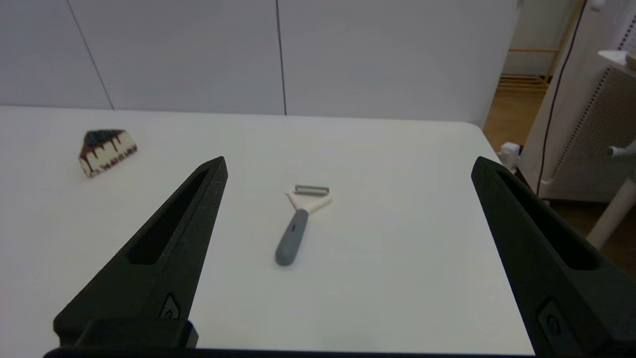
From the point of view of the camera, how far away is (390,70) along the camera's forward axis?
60.2 cm

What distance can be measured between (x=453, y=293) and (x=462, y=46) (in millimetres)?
435

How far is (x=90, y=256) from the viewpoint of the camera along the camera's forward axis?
15.09 inches

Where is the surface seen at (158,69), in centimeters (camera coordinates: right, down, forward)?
(-32.5, -22.5, 64.7)

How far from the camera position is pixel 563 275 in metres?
0.075

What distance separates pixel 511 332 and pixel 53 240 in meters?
0.534

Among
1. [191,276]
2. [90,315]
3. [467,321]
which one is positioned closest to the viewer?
[90,315]

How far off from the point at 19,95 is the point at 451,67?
0.938 meters

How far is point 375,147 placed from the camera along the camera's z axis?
1.924ft

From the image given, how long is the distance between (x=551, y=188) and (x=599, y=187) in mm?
157

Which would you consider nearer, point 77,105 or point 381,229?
point 381,229

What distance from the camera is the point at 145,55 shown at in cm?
62.9

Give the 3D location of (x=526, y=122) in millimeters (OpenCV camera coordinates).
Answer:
(1314, -368, 2016)

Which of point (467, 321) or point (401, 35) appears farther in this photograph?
point (401, 35)

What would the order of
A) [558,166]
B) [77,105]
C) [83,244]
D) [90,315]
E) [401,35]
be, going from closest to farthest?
1. [90,315]
2. [83,244]
3. [401,35]
4. [77,105]
5. [558,166]

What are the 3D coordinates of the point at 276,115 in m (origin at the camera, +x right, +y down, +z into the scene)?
(-0.091, -0.140, 0.690)

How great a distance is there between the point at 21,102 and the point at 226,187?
24.76 inches

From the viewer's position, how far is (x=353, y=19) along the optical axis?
0.552 meters

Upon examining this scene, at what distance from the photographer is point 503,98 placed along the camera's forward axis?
2336 mm

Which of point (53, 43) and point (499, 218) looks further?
point (53, 43)

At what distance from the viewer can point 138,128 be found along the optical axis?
2.197 feet

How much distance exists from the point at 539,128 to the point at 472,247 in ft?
4.224

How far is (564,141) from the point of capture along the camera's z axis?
1164mm
